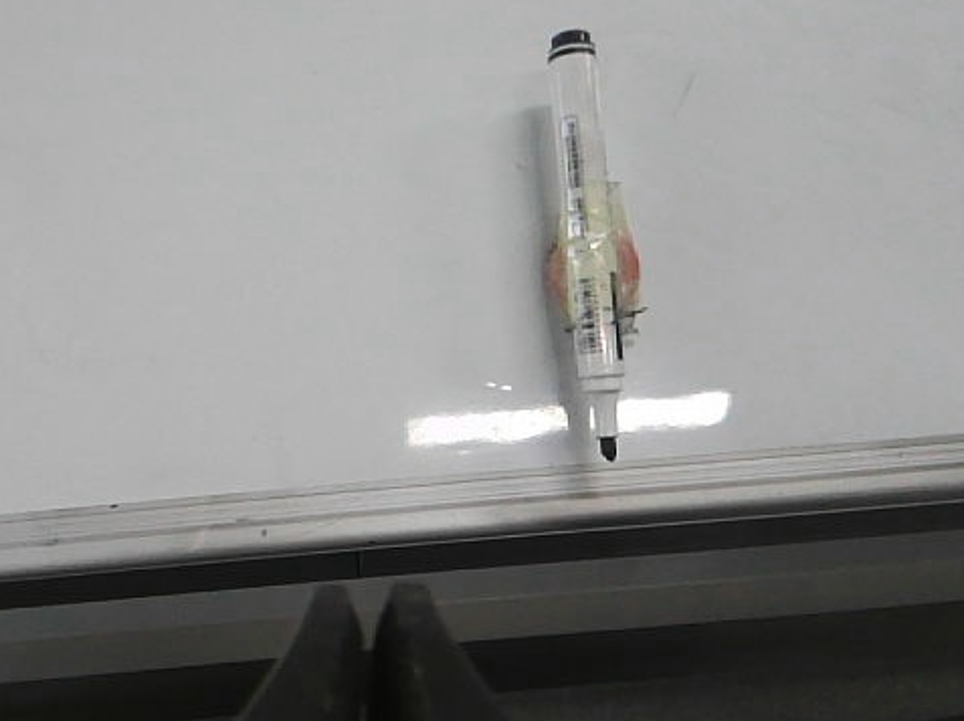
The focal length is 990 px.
<question>Is the marker left or right of the robot hand? Return JSON.</question>
<answer>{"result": "right"}</answer>
<question>Find how much the marker is above or below the end effector axis, per the wrist camera. [m] Return JSON. Count up as positive.</question>
<answer>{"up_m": 0.002}</answer>
